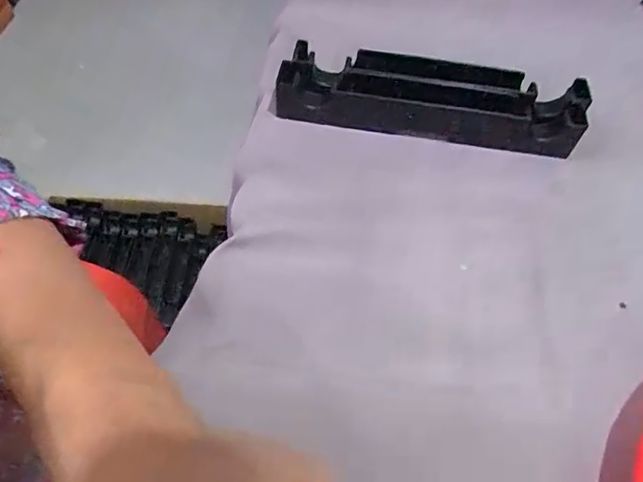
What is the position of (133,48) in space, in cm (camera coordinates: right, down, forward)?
(-42.2, -43.2, 119.3)

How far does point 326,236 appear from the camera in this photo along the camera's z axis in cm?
30.2

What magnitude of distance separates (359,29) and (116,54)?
35.61 inches

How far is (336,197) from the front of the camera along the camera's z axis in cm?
31.5

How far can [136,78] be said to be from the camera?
1223mm

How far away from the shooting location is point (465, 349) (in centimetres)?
26.7

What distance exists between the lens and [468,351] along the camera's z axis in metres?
0.267

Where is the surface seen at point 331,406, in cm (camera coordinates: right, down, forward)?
(0.5, 7.8, 25.0)

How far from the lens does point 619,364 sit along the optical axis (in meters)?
0.268

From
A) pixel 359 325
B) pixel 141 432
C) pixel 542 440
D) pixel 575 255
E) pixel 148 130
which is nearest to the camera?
pixel 141 432

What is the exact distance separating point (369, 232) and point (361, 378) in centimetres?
8.7

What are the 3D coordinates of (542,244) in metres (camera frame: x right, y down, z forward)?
(0.133, 0.002, 0.318)

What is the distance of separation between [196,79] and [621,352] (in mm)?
919

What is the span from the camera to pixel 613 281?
301 millimetres

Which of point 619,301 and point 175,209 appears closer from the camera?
point 619,301

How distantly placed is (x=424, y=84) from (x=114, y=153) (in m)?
1.283

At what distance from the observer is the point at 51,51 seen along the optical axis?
1.242m

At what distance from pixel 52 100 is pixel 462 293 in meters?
1.352

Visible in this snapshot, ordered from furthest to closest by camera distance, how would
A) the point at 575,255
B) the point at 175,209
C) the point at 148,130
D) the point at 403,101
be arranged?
the point at 148,130 → the point at 175,209 → the point at 403,101 → the point at 575,255

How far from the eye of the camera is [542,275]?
12.08 inches

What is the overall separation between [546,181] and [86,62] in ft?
3.843

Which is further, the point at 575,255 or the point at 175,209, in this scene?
the point at 175,209
